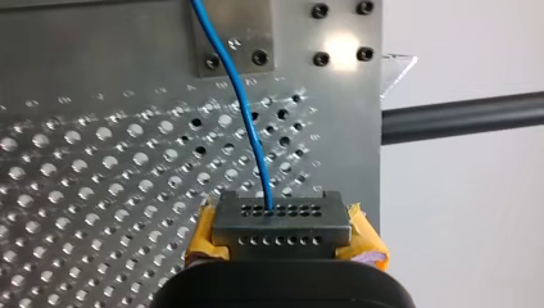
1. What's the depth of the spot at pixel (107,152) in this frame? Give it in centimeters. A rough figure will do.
26
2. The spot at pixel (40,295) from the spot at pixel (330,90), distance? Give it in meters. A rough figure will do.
0.26
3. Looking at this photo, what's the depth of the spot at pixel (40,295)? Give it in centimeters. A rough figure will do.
28
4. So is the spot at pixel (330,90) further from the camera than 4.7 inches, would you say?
yes
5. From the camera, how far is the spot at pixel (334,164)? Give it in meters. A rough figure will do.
0.29
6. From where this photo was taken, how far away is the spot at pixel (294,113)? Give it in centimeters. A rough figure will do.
27
